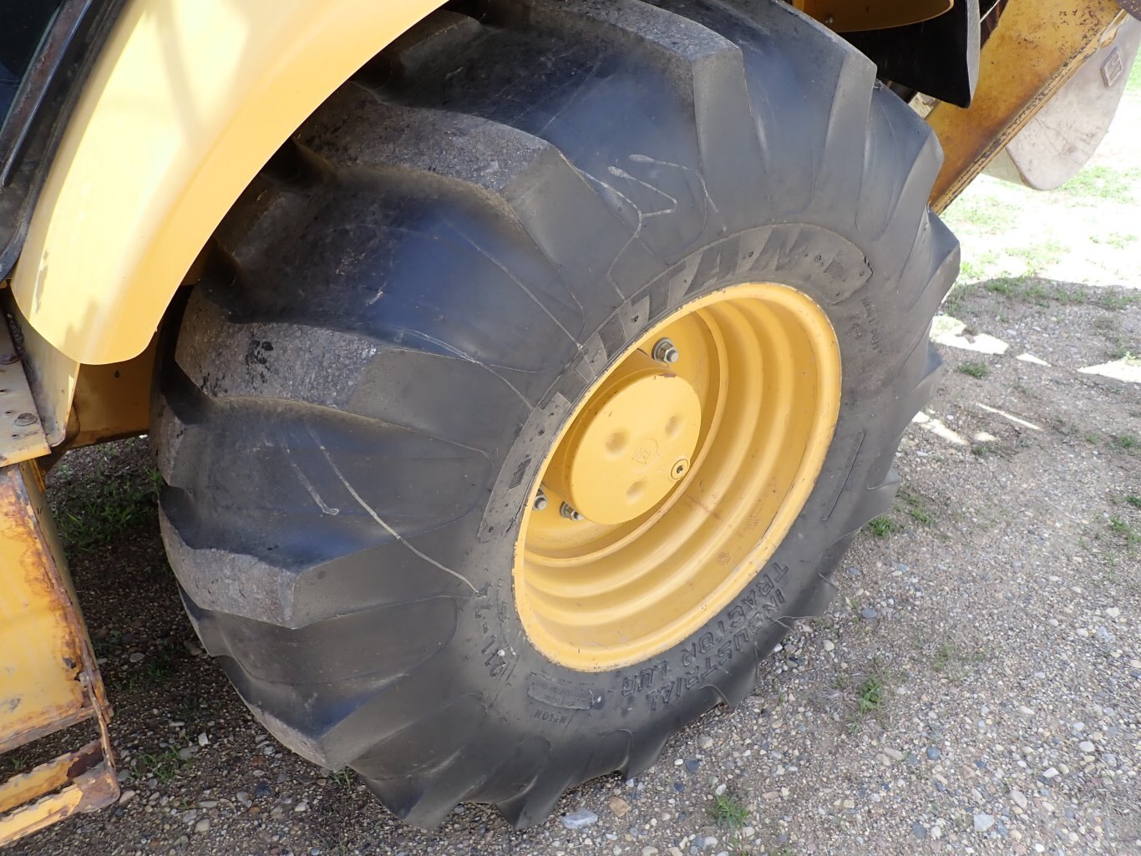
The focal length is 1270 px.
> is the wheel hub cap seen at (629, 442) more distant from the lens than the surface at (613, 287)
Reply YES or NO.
YES
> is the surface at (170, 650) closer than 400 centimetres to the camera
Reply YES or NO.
YES
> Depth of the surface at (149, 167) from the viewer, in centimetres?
136.4 centimetres
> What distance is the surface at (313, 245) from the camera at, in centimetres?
157.1 centimetres
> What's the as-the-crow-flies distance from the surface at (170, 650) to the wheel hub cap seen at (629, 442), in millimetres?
1013 millimetres
